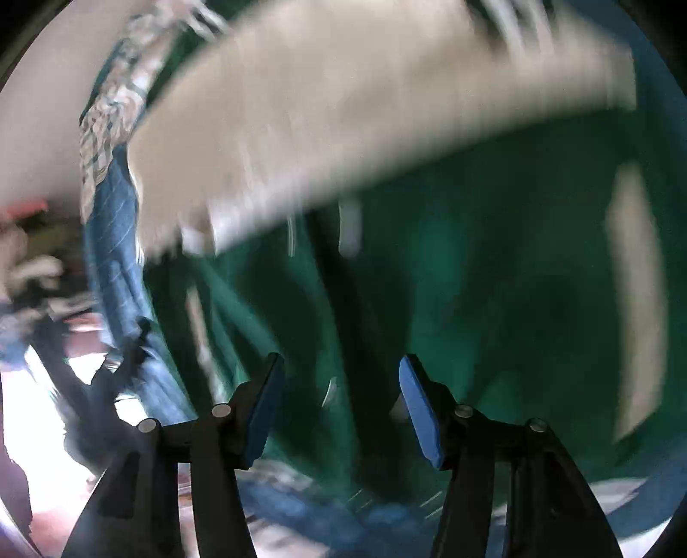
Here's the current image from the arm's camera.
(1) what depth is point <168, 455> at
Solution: 6.0 centimeters
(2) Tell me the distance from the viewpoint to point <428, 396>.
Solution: 8.7 centimeters
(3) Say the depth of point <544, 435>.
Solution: 5.9 centimeters
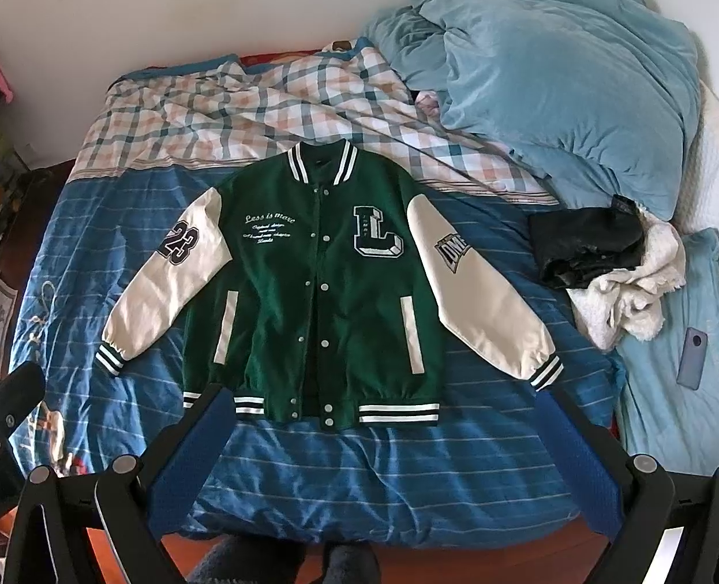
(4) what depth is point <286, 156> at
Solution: 81.4 centimeters
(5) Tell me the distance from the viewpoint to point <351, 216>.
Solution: 75.8 centimeters
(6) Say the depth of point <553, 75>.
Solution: 54.0 centimeters
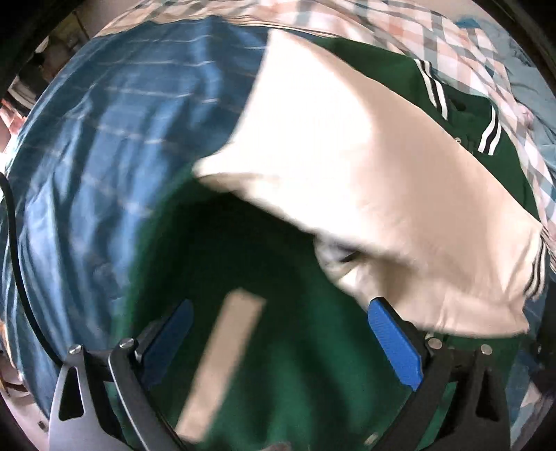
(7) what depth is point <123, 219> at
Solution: 15.7 centimeters
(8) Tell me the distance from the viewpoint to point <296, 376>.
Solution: 13.8 centimeters
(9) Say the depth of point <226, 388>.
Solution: 13.2 centimeters
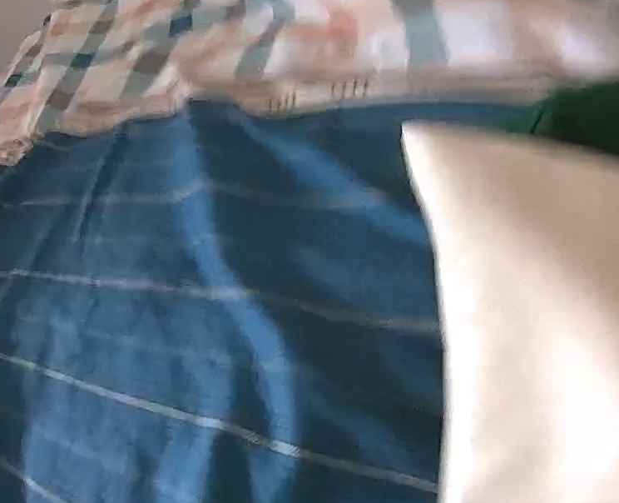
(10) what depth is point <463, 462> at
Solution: 14.3 centimeters
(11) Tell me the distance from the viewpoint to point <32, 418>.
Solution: 25.8 centimeters
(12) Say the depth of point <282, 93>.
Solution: 34.0 centimeters
